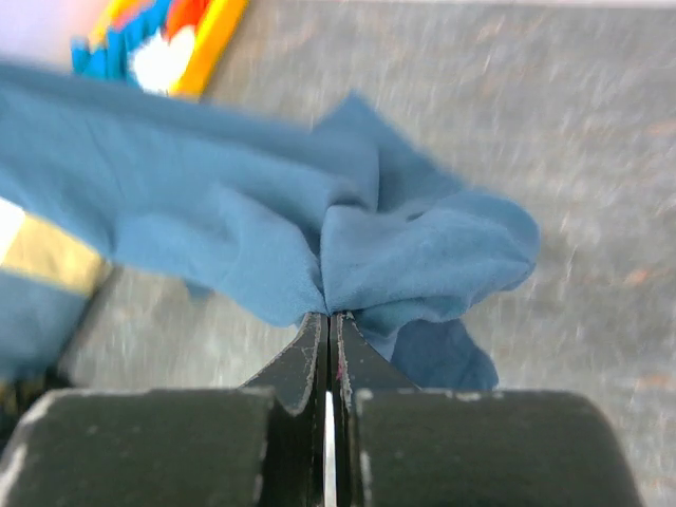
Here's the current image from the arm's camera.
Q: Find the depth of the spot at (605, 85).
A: 0.475 meters.
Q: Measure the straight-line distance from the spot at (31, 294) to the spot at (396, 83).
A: 0.572 meters.
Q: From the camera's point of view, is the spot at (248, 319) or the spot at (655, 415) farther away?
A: The spot at (248, 319).
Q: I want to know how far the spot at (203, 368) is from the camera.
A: 0.542 meters.
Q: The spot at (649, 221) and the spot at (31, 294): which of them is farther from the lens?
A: The spot at (31, 294).
